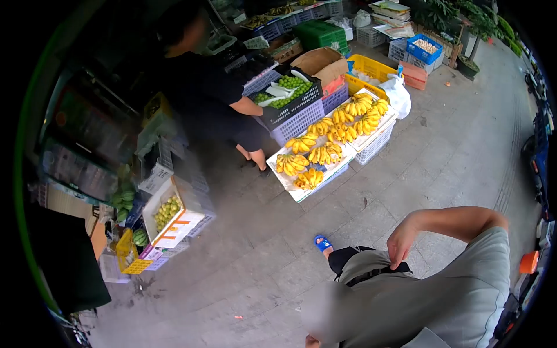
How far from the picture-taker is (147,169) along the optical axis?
1407mm

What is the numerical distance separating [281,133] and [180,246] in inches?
62.71

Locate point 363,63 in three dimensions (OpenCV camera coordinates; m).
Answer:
(0.871, -1.270, 1.610)

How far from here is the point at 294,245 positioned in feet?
4.676

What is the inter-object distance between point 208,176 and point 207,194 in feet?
0.757

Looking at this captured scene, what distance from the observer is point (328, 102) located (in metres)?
1.579

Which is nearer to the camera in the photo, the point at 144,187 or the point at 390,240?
the point at 390,240

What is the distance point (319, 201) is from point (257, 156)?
0.653m

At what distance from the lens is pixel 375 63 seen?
1493 millimetres

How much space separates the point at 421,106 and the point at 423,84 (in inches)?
16.18

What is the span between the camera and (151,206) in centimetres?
136.8

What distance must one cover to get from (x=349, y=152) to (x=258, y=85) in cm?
102.2

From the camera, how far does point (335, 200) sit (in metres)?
1.466

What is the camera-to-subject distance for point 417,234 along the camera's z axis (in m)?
1.118

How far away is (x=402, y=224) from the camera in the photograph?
380 millimetres

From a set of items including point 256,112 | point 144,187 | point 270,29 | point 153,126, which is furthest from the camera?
point 270,29

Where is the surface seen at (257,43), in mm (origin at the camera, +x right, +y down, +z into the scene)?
(-285, -1294, 1403)

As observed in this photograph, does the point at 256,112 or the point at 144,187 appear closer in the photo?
the point at 256,112

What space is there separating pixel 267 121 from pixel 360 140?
0.710 metres

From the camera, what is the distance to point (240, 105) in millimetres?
891

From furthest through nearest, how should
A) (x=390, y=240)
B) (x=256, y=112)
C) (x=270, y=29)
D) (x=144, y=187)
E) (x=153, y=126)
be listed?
(x=270, y=29) → (x=153, y=126) → (x=144, y=187) → (x=256, y=112) → (x=390, y=240)

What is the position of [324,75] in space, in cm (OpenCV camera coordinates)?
(31.3, -82.4, 129.7)

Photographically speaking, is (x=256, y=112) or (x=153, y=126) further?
(x=153, y=126)
